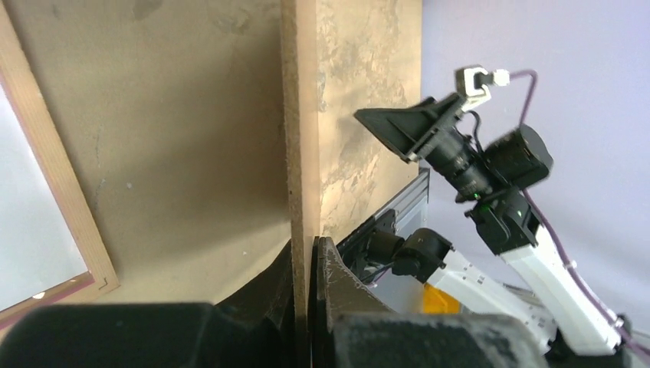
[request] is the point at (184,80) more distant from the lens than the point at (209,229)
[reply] no
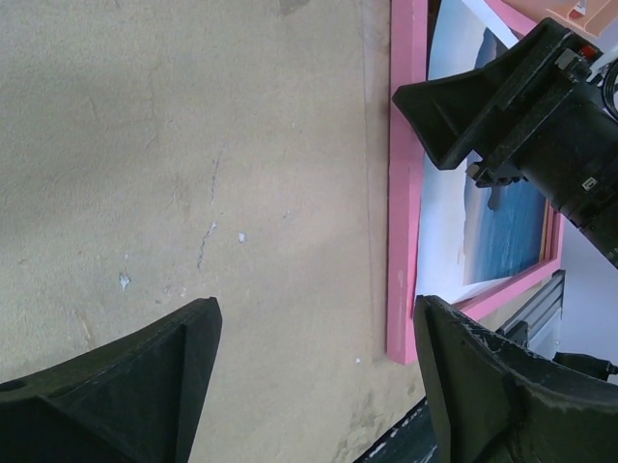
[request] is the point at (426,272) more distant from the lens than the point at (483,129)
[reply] yes
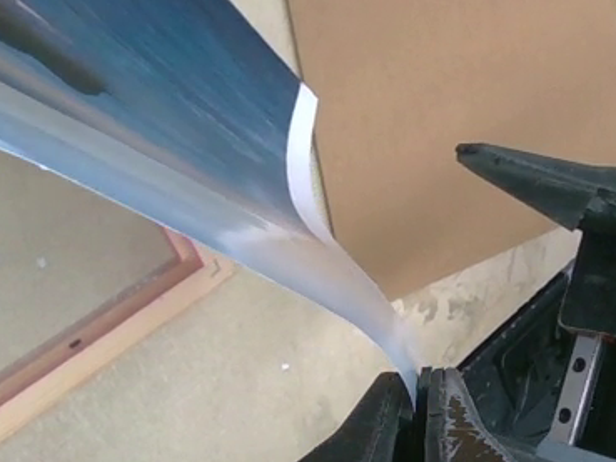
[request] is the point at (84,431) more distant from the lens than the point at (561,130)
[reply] no
